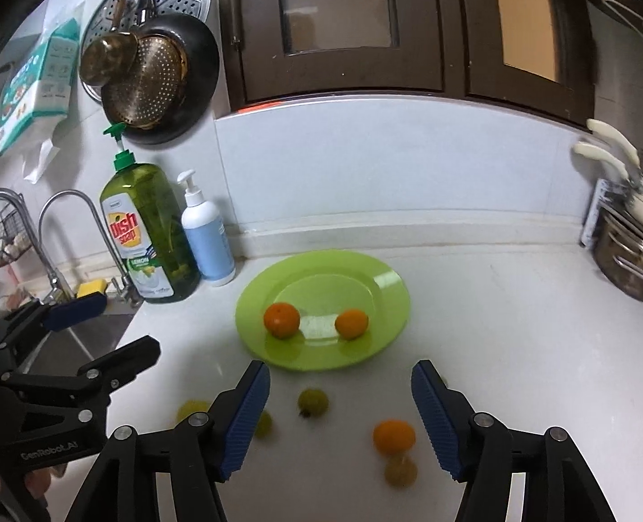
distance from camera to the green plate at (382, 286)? 360 mm
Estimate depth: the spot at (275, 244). 473 mm
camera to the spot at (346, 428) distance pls 219 mm
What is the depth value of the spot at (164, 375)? 287 mm
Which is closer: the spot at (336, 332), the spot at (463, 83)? the spot at (336, 332)
